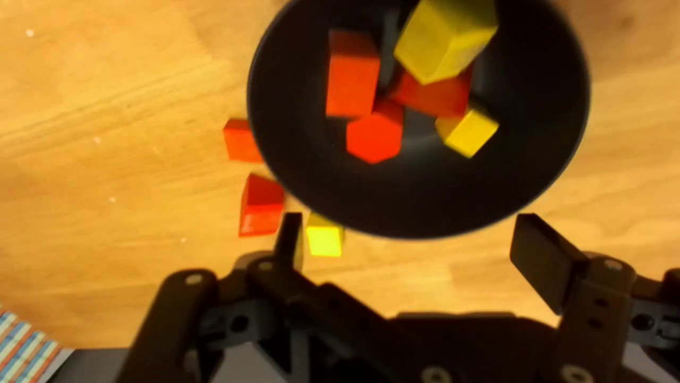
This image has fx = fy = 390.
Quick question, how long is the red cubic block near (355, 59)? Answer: That's around 0.049 meters.
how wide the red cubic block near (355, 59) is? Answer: Approximately 0.028 meters.
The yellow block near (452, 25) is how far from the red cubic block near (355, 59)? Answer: Looks like 0.051 meters.
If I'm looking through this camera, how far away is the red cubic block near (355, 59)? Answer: 0.207 meters, roughly.
